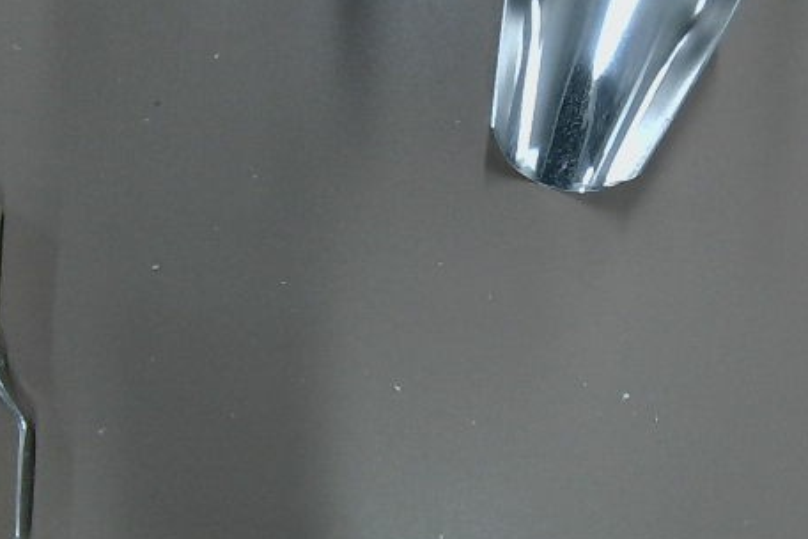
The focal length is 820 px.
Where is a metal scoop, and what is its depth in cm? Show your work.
Pixel: (622, 22)
Endpoints: (501, 14), (717, 44)
Size in the image = sqrt((717 - 501)**2 + (44 - 14)**2) = 218 px
True size ~ 9.2 cm
Distance = focal length * true size / size in the image = 820 * 9.2 / 218 = 34.6 cm
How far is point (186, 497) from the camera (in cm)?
35.8
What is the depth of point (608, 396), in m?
0.370
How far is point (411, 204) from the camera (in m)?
0.365
